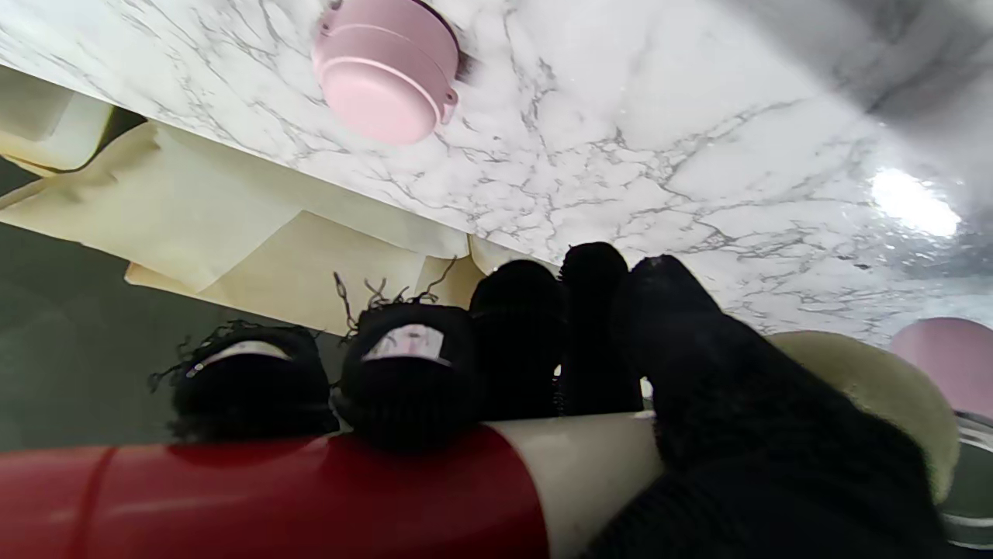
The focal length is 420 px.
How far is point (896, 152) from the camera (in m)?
0.22
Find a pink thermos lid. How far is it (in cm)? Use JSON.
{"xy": [384, 47], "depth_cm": 19.0}
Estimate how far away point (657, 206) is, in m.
0.34
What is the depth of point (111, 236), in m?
0.44
